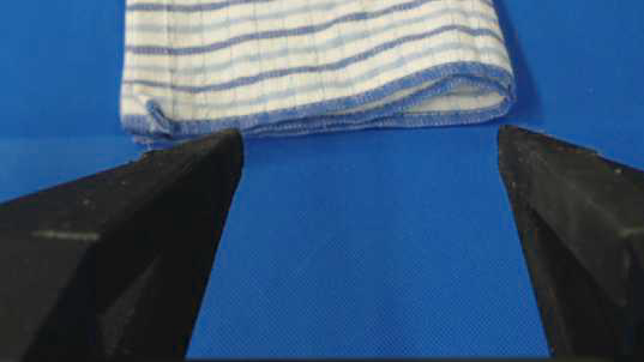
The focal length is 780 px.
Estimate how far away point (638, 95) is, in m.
0.36
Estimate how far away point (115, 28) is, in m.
0.38
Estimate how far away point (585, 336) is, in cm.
12.0
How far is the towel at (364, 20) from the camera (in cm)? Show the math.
True size ≈ 17.4 cm
Endpoints: (125, 34), (495, 13)
Size in the image = √((495 − 125)² + (34 − 13)²) = 371 px
Depth = focal length × true size / size in the image = 780 × 17.4 / 371 = 36.6 cm
